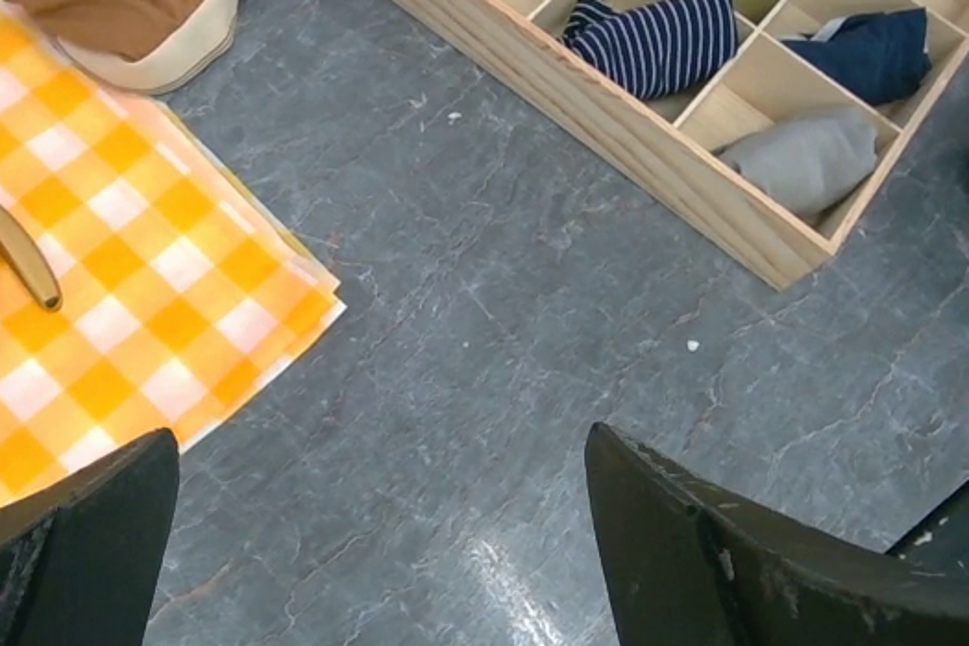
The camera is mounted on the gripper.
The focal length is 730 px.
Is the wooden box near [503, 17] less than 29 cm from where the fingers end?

Nope

